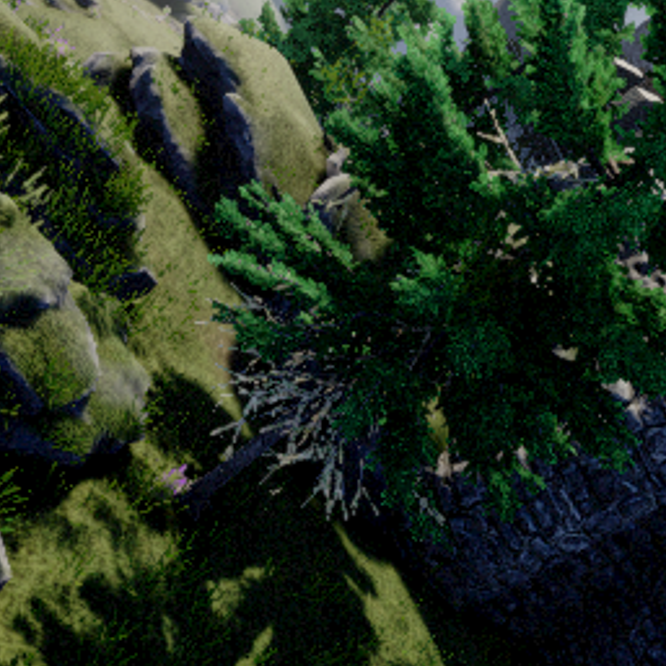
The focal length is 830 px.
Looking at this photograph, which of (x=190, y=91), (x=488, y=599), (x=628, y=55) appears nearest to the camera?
(x=488, y=599)

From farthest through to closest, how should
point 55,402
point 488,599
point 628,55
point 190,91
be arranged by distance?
point 628,55 → point 190,91 → point 488,599 → point 55,402

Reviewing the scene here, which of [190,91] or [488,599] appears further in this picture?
[190,91]

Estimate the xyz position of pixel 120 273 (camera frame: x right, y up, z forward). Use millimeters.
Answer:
(-3636, 900, 14730)

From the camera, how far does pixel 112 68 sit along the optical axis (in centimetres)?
2396

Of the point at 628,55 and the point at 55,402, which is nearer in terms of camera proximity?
the point at 55,402

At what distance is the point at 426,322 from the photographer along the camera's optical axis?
34.7 feet

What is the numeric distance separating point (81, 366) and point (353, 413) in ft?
15.7

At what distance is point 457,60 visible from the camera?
16066mm

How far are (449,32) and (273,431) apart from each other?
875cm

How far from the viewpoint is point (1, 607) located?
30.6 ft

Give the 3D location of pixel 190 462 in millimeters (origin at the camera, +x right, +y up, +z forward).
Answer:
(-2411, -2267, 13951)

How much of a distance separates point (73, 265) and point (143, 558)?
17.5 ft

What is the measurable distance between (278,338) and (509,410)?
2.86 meters

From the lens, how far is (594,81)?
1044cm

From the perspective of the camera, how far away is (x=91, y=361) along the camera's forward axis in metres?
11.8

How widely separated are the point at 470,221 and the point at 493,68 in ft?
30.2

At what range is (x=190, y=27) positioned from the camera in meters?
24.0

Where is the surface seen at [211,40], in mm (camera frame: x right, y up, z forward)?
(-3204, 7514, 23811)

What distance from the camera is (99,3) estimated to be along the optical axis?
47.2 metres

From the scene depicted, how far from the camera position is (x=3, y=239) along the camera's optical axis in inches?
456

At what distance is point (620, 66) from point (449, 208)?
26277 millimetres
